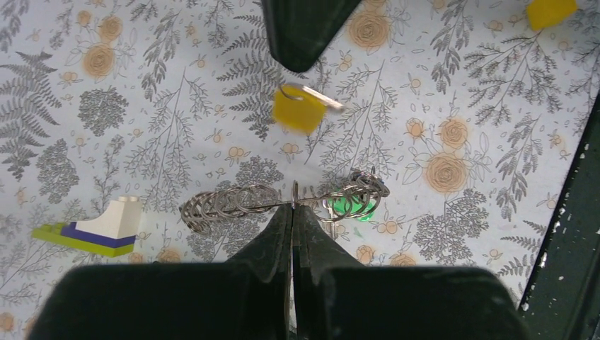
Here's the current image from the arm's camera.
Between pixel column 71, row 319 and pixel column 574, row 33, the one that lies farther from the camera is pixel column 574, row 33.
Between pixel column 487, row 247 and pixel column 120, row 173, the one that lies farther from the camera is pixel column 120, row 173.
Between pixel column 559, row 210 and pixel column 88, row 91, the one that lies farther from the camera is pixel column 88, row 91.
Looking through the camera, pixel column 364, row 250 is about 12 inches away.
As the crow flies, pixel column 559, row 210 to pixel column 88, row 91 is 21 inches.
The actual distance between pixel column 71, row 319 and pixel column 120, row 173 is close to 14 inches.
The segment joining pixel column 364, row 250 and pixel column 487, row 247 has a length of 5 inches.
